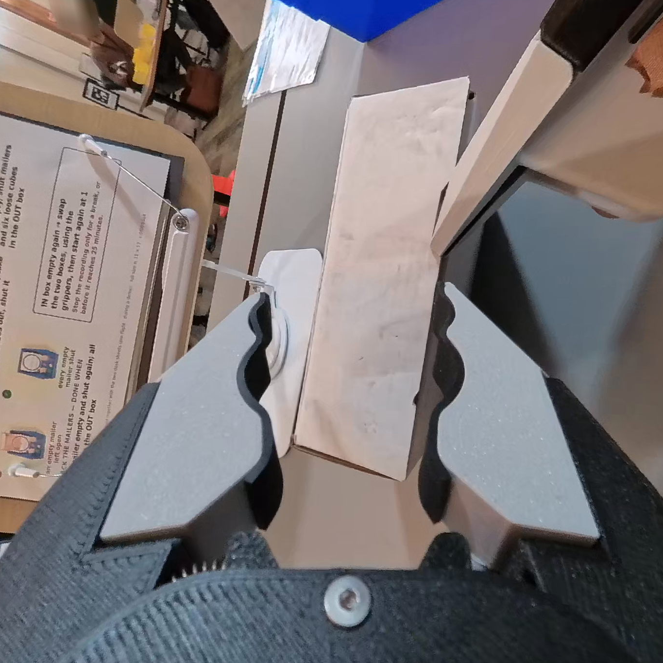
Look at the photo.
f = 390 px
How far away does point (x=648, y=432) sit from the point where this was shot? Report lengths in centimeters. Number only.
15.4

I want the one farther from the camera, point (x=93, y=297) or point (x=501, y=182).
point (x=93, y=297)

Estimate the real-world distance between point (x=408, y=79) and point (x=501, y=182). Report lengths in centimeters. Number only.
26.1

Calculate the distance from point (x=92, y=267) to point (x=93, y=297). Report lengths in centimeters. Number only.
2.3

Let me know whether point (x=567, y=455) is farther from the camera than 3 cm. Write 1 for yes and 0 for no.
1

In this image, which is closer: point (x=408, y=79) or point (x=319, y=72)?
point (x=408, y=79)

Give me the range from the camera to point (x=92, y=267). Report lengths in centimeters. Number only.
31.0

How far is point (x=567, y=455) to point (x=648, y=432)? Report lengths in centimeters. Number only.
12.2

